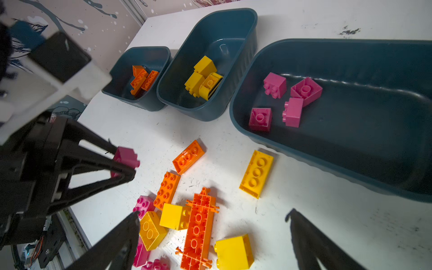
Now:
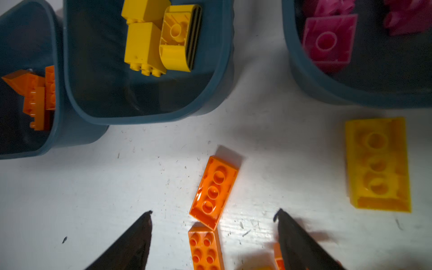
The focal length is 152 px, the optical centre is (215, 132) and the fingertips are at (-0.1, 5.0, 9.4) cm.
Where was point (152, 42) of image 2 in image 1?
[198, 82]
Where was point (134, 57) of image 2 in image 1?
[188, 84]
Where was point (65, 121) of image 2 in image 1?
[148, 94]
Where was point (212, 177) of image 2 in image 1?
[190, 150]
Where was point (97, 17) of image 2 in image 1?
[184, 63]
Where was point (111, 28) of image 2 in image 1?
[187, 69]
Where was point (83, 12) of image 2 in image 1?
[180, 58]
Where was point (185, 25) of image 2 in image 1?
[214, 82]
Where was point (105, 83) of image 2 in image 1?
[173, 87]
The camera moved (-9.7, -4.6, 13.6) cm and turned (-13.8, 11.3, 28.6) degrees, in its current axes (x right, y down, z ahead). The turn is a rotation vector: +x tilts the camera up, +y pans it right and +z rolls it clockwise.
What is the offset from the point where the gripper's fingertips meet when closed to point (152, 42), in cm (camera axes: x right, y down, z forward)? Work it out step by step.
Same point in image 1: (198, 82)
Lens distortion: small, but non-square pixels can throw off triangulation
Depth ≈ 15.6 cm
Right of the camera ≈ -6.4 cm
Down from the camera ≈ -8.6 cm
Offset = (right, down, depth) − fingertips = (-6.4, -8.6, 15.6) − (-0.1, 5.0, 9.4) = (-6.3, -13.6, 6.2) cm
Between the fingers? no
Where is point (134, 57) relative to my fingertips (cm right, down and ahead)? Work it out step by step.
Same point in image 1: (188, 84)
Lens distortion: small, but non-square pixels can throw off triangulation
Depth ≈ 16.0 cm
Right of the camera ≈ -8.6 cm
Down from the camera ≈ -7.4 cm
Offset = (right, down, depth) − fingertips = (-8.6, -7.4, 16.0) − (-0.1, 5.0, 9.4) = (-8.5, -12.4, 6.6) cm
Between the fingers? no
